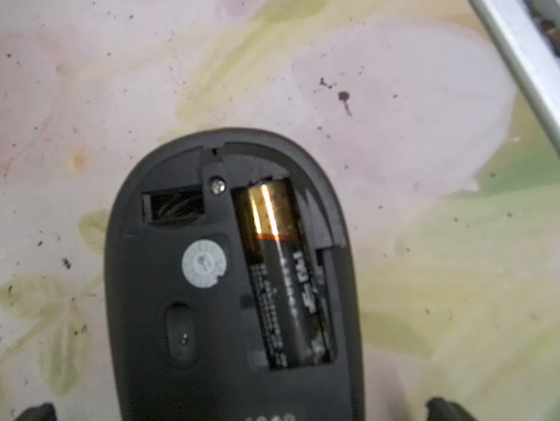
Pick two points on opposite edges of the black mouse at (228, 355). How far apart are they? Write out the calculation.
True size ≈ 5.6 cm
Opposite edges: (113, 367), (360, 342)
Size in the image = sqrt((360 - 113)^2 + (367 - 342)^2) = 248 px
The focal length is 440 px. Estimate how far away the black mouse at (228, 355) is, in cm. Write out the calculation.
Depth = focal length * true size / size in the image = 440 * 5.6 / 248 = 9.9 cm
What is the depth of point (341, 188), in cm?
13.0
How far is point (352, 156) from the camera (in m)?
0.132
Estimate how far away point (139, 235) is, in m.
0.103
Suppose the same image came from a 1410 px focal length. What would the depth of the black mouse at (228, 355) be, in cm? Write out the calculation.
Depth = focal length * true size / size in the image = 1410 * 5.6 / 248 = 31.8 cm
